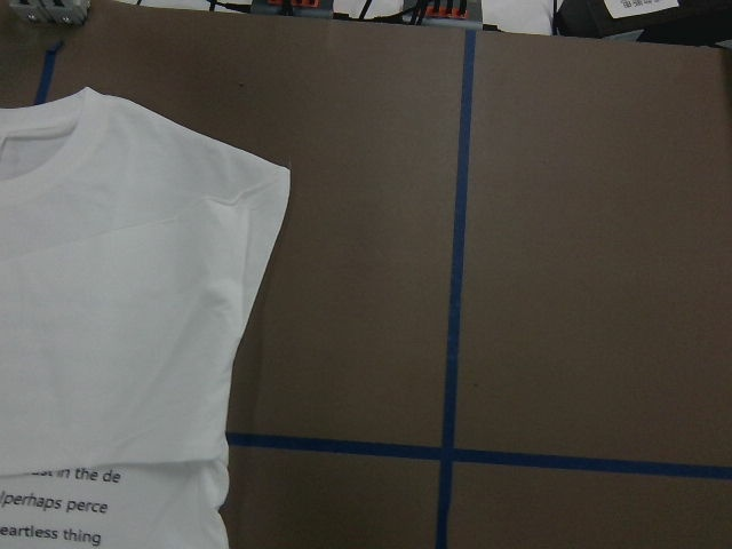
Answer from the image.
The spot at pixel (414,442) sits 42.9cm from the camera.
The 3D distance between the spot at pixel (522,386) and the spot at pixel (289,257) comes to 22.6cm.
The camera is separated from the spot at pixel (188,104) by 49.6cm.
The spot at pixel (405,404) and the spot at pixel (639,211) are 27.5cm apart.
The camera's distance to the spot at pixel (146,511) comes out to 41.0cm.
